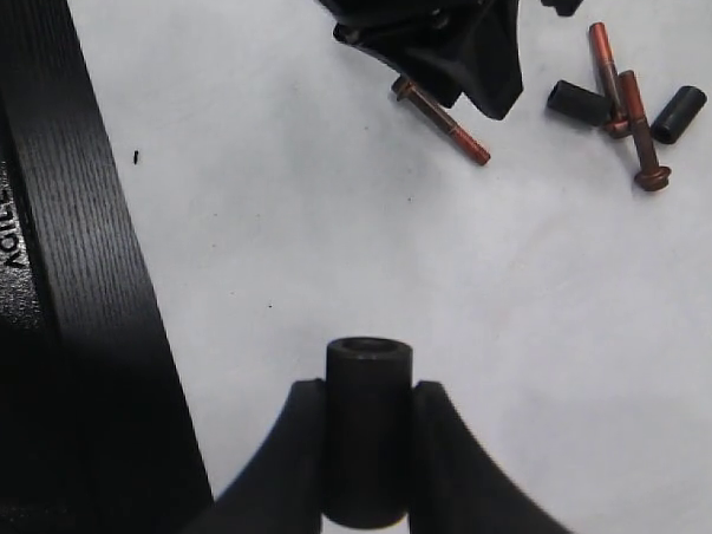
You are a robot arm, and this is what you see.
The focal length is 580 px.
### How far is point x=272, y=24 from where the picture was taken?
14.2 inches

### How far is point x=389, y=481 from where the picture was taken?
4.2 inches

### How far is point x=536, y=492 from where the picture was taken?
13.8 inches

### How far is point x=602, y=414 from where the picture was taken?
13.9 inches

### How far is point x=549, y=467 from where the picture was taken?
13.8 inches

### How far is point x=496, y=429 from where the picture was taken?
13.8 inches

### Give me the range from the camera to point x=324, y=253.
13.9 inches

